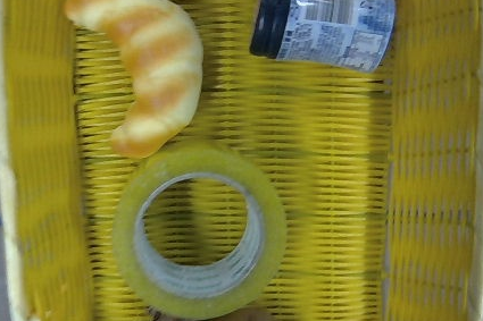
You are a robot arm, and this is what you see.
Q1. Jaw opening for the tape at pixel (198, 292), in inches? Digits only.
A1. 4.2

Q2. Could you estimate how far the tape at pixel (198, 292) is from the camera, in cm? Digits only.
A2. 34.1

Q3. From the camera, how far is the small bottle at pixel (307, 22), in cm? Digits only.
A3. 30.0

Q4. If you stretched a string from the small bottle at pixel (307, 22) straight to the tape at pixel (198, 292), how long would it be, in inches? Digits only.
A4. 7.0

